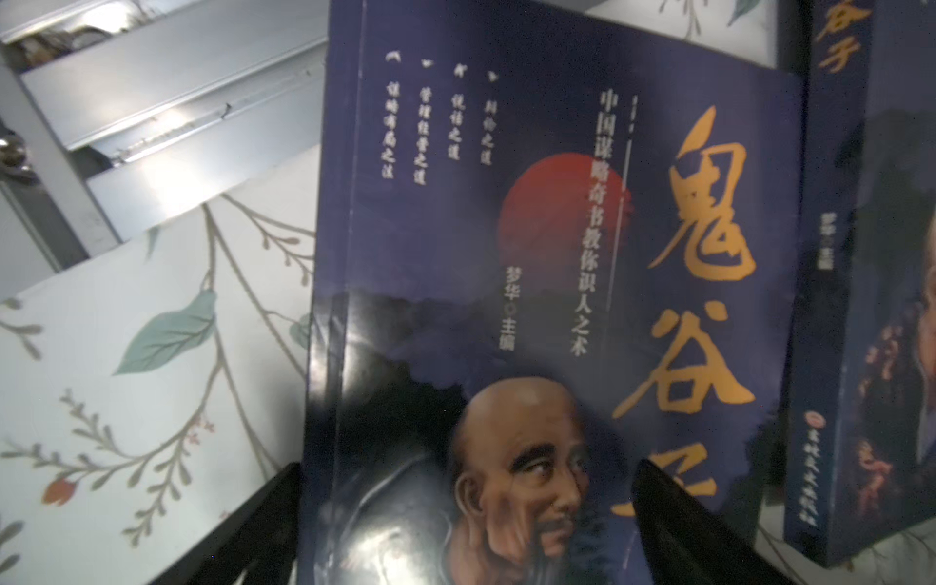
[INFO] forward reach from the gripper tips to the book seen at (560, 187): 2.8 cm.
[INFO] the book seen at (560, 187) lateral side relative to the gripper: Right.
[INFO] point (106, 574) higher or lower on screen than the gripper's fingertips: Lower.
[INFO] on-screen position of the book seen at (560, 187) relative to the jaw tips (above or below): Above.
